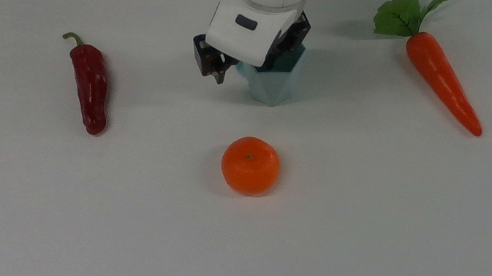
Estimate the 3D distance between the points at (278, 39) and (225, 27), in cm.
9.7
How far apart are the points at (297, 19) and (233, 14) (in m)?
0.155
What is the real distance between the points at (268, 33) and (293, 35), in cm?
14.9
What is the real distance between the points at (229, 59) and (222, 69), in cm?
2.3
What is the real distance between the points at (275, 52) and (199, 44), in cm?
10.2
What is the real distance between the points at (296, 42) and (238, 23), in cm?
17.5
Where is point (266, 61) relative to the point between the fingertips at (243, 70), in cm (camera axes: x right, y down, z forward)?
3.0, -1.2, 0.2
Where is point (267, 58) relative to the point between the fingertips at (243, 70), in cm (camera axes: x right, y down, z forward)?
3.2, -1.4, -0.9
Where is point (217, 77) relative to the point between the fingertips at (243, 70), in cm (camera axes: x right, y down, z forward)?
-3.2, 1.1, -2.9
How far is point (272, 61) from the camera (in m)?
0.836
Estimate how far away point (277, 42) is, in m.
0.727
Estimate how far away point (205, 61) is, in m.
0.762
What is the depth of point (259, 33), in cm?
64.2
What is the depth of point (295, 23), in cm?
77.7
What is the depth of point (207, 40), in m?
0.647
